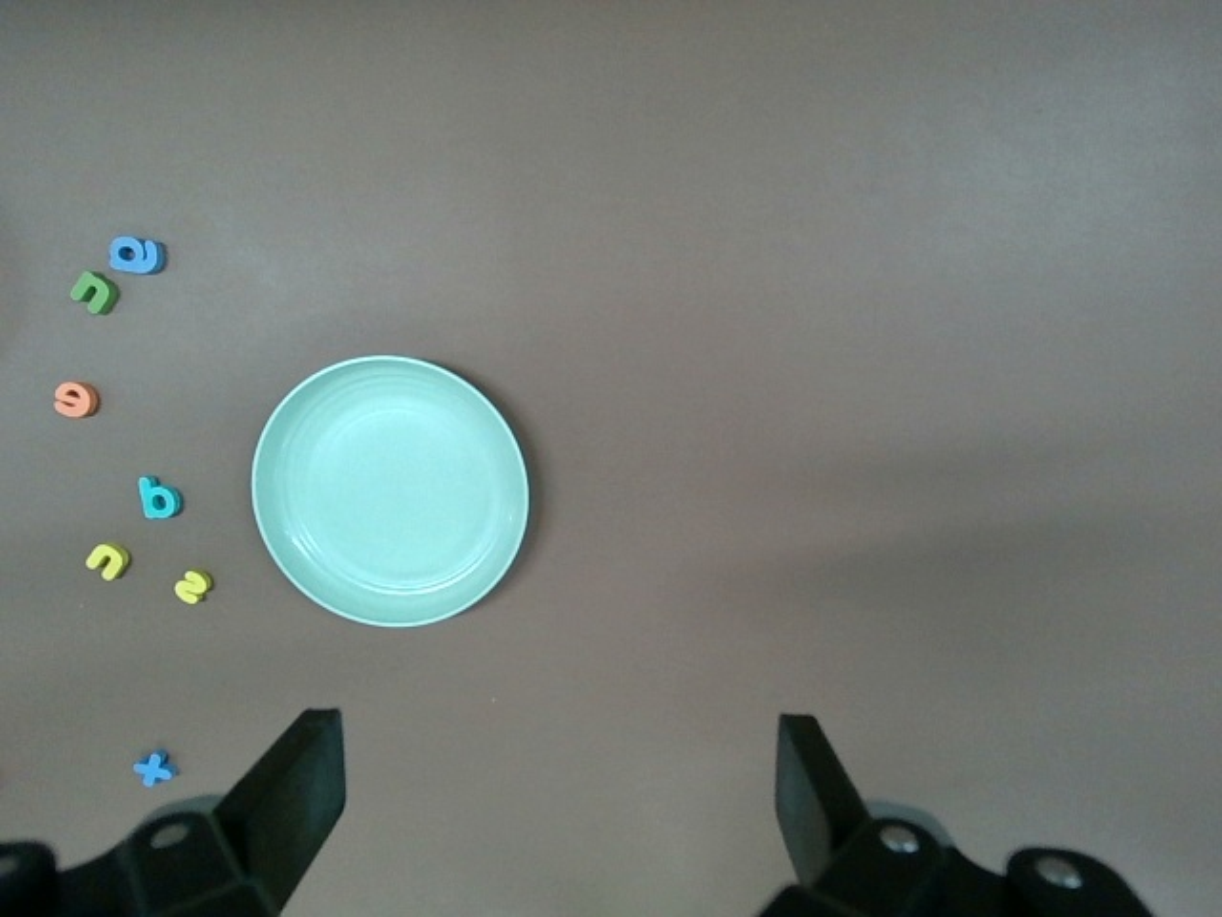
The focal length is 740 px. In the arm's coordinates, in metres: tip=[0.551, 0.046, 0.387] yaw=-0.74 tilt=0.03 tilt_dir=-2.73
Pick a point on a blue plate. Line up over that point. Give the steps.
Blue plate: at (388, 476)
Spot straight below the gripper: (601, 468)
Offset right in the picture: about -0.157 m
Offset up in the picture: about -0.003 m
Picture right, in the arm's axes = (cos(yaw), sin(yaw)) = (cos(-0.74), sin(-0.74)) = (0.738, -0.674)
Picture up, in the arm's axes = (-sin(yaw), cos(yaw)) = (0.674, 0.738)
Move = offset right * picture right + offset up * picture up = -0.157 * (0.738, -0.674) + (-0.003) * (0.674, 0.738) = (-0.118, 0.104) m
New position = tip + move = (0.551, 0.046) + (-0.118, 0.104) = (0.433, 0.150) m
Distance to move = sqrt((-0.118)^2 + 0.104^2) = 0.157 m
Lined up before the move (within 0.02 m)? 0.157 >= 0.02, so no
